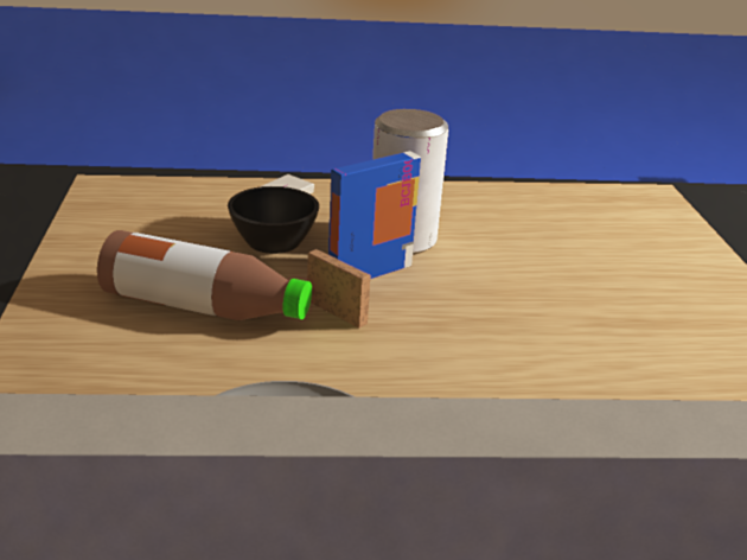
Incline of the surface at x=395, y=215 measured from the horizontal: 90 deg
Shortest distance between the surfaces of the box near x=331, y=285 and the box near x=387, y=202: 2.1 centimeters
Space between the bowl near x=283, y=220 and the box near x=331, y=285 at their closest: 6.5 centimeters
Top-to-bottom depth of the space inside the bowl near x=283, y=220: 3.5 centimeters
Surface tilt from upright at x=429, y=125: 88 deg
